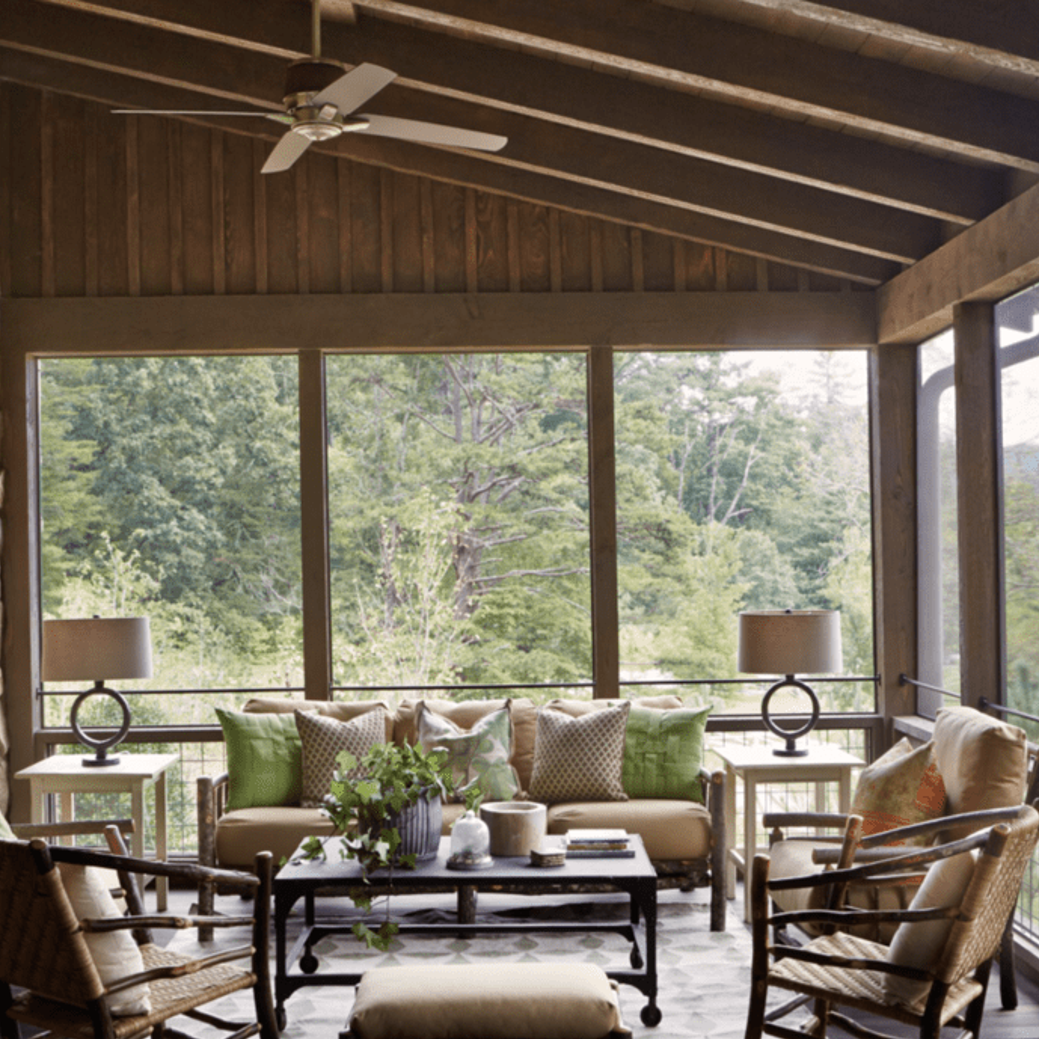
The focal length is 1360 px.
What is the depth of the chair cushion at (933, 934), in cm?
332.0
